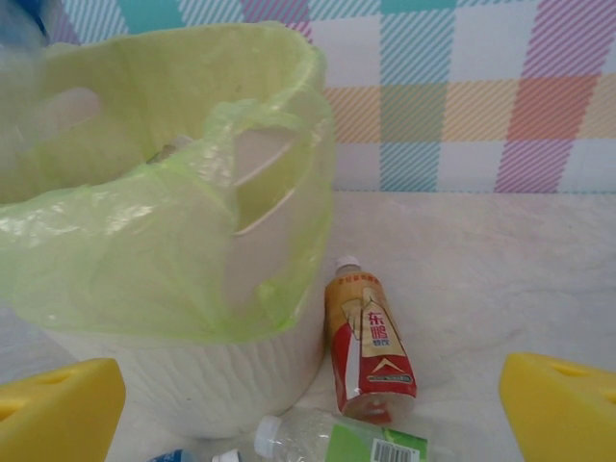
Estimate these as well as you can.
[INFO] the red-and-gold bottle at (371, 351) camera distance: 0.339 m.
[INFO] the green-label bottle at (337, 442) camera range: 0.292 m.
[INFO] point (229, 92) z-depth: 0.361 m.
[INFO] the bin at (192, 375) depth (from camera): 0.259 m.
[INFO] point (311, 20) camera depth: 0.478 m.
